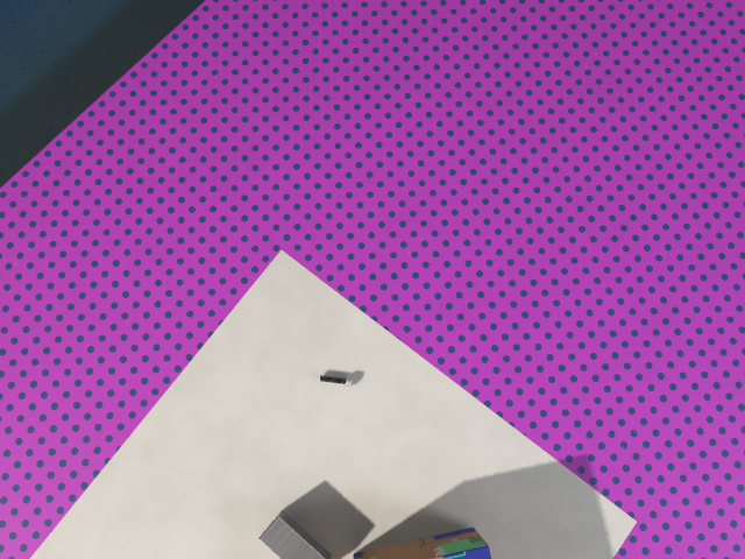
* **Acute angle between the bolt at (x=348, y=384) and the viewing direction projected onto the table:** 85°
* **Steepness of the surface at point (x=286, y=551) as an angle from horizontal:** 0°
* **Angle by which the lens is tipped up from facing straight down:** 10°
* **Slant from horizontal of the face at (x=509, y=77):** 0°
